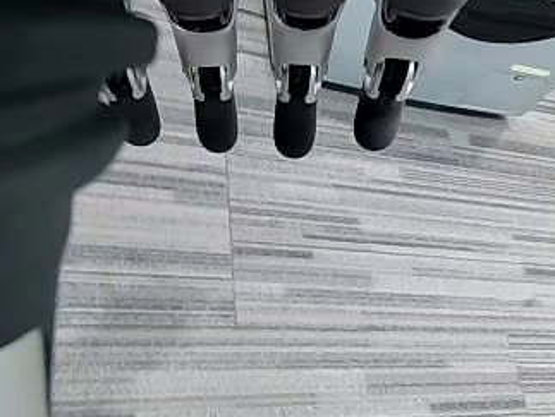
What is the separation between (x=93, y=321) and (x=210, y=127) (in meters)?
0.502

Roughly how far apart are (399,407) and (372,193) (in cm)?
34.1

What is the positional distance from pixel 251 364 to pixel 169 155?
313 mm

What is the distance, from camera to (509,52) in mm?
929

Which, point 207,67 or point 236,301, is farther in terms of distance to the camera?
point 236,301

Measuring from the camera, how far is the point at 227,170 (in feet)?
2.607

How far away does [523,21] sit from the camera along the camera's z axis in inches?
33.42

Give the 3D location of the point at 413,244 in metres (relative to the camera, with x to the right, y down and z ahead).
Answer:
(0.217, 0.059, 0.870)

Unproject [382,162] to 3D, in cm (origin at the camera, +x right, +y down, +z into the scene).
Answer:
(17.7, -7.7, 93.3)

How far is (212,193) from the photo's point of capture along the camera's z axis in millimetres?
764

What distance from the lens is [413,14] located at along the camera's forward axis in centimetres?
11.3

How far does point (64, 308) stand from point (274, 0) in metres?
0.561

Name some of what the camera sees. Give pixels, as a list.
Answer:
- striped floor (461, 385)

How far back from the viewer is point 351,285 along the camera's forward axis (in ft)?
2.571

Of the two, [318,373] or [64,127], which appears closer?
[64,127]

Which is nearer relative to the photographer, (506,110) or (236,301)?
(236,301)

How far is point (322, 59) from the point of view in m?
0.163

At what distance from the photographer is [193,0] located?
0.104 meters
